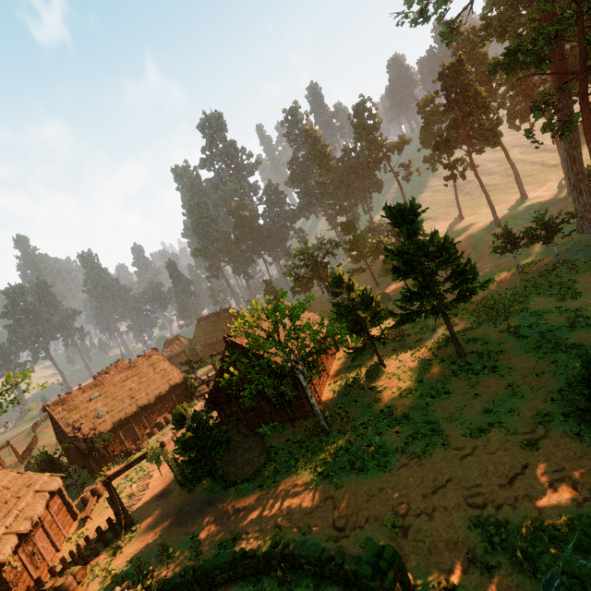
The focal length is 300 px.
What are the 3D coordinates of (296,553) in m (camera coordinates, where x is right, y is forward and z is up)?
(0.05, 11.72, -10.24)

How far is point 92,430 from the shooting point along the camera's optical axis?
29734mm

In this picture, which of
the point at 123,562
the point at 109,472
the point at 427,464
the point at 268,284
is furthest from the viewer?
the point at 268,284

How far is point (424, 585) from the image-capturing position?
397 inches

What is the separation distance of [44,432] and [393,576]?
6681 cm

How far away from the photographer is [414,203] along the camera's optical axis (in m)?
17.7

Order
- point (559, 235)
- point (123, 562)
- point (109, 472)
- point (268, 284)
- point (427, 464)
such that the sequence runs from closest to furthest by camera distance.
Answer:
point (427, 464) → point (123, 562) → point (109, 472) → point (559, 235) → point (268, 284)

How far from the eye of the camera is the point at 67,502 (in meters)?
22.2

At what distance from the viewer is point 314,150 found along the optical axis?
6931 cm

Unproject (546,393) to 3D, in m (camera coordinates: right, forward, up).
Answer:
(12.46, 14.69, -4.89)

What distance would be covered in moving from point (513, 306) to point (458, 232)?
31.8 metres

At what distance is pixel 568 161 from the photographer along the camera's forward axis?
29.3 metres

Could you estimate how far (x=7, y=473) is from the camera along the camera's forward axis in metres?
21.0

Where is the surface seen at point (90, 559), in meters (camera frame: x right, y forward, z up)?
(-12.23, 17.59, -15.70)

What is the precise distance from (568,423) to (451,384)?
6.14 meters

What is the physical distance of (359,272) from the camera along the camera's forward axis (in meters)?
57.7

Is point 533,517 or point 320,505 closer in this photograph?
point 533,517

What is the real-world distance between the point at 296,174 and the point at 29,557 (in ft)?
255

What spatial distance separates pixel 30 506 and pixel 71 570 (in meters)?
5.65

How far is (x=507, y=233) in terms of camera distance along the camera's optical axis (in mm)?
28656

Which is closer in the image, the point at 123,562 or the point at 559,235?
the point at 123,562

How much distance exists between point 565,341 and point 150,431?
36.7 meters

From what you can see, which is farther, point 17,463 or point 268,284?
point 268,284
